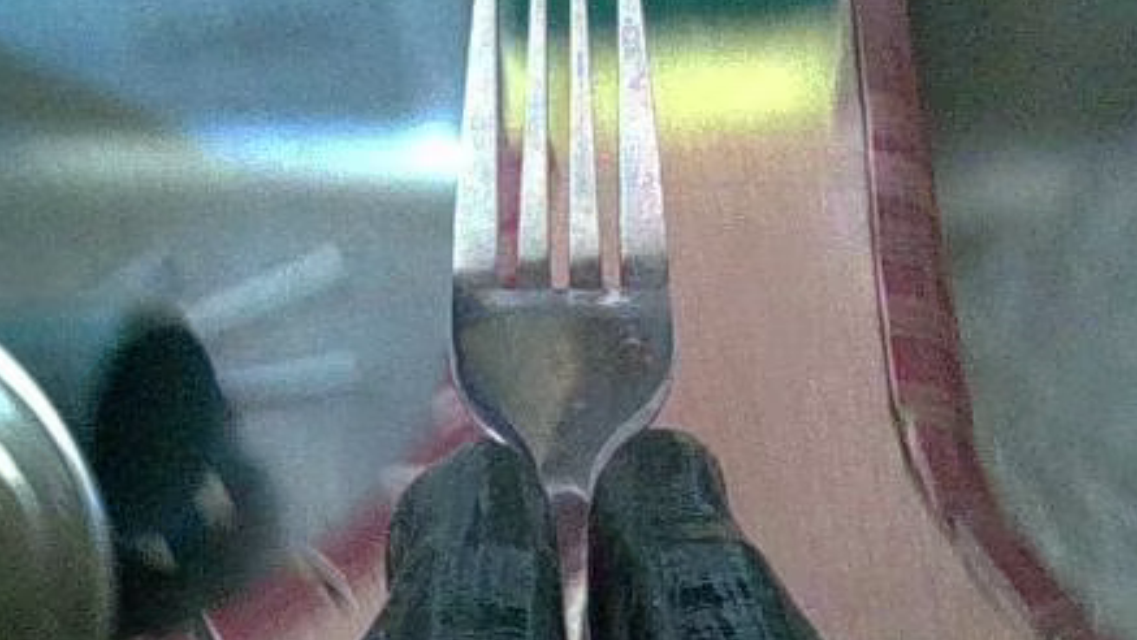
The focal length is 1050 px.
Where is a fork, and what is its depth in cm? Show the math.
Location: (558, 310)
Endpoints: (454, 373), (669, 373)
Size in pixels = 669 − 454 = 215 px
Physical size ≈ 2.3 cm
Distance from the camera = focal length × physical size / size in pixels = 1050 × 2.3 / 215 = 11.2 cm
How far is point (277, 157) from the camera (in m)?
0.449
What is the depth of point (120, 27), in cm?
41.8
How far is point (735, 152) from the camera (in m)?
0.211
